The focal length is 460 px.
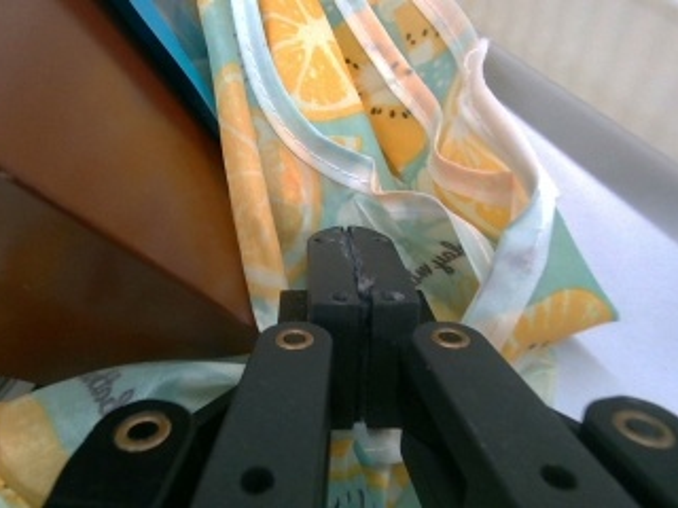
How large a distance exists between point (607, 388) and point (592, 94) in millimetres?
72

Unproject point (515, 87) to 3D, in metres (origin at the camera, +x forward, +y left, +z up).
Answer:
(0.132, -0.050, 0.047)

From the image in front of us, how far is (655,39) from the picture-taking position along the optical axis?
94 millimetres

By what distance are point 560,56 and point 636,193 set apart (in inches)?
1.56

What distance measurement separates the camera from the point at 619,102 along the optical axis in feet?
0.366

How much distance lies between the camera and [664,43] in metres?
0.093

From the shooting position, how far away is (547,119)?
0.411 ft

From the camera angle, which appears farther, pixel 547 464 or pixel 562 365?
pixel 562 365

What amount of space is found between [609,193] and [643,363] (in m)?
0.041

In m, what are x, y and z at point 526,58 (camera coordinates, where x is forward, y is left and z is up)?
(0.130, -0.052, 0.055)

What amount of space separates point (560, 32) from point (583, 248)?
53mm

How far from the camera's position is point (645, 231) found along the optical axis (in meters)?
0.106

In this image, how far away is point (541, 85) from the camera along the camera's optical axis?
130 millimetres

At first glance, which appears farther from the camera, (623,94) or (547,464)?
(623,94)

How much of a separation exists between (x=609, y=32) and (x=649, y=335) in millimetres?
65

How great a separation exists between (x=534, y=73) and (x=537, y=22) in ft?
0.051

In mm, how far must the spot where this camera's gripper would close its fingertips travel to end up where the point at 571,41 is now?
78

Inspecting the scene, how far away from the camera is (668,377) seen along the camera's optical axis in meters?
0.092

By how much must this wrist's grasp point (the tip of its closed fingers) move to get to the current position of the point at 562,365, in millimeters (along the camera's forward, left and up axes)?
(-18, -41, -16)

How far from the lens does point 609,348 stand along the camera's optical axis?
0.096 metres

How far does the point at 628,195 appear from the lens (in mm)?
111

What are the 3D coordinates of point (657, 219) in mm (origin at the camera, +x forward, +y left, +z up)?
(107, -72, 8)
